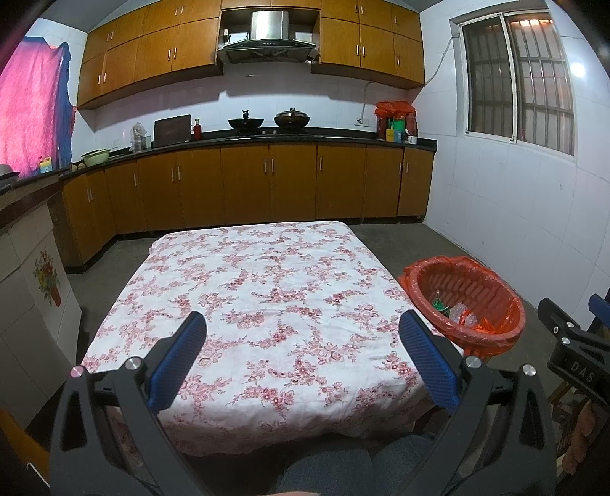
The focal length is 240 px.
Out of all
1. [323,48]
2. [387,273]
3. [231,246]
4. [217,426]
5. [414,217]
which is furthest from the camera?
[414,217]

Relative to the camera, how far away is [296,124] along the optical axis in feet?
5.861

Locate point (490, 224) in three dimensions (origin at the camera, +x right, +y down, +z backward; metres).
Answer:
(1.413, -0.185, -1.350)

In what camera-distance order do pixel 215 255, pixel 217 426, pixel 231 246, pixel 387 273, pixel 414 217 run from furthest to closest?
pixel 414 217, pixel 231 246, pixel 215 255, pixel 387 273, pixel 217 426

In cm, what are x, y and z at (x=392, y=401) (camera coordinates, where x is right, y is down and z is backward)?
(10.9, 18.7, -22.8)

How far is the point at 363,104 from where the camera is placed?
208.7 cm

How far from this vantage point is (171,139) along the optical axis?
6.104 feet

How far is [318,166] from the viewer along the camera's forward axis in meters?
1.796

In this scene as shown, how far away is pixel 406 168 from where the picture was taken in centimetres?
189.9

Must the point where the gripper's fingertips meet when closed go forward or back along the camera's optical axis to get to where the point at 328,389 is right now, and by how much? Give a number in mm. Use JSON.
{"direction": "forward", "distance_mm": 101}

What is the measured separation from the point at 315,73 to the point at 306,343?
2474 millimetres

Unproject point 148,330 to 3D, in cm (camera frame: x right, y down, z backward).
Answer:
(-24.0, 12.6, -28.9)

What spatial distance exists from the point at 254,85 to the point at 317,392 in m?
2.447

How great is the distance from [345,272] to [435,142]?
210.2 centimetres

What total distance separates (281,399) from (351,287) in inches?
9.60

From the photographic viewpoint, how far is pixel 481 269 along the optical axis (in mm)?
457

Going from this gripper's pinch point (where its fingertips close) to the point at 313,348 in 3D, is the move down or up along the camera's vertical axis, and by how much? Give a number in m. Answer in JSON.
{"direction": "down", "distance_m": 0.094}

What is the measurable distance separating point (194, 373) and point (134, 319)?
16.8cm

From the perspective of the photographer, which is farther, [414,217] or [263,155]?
[414,217]

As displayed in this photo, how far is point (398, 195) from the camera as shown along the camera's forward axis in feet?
6.626

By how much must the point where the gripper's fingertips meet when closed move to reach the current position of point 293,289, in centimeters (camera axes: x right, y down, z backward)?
(-1.7, 3.5, -28.2)

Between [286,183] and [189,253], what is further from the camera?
[286,183]

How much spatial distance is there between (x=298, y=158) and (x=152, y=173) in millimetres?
1216

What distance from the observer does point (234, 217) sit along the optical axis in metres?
1.865

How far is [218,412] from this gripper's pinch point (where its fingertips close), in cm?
18.6

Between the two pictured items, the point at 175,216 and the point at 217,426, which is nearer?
the point at 217,426

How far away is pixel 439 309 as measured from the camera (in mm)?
451
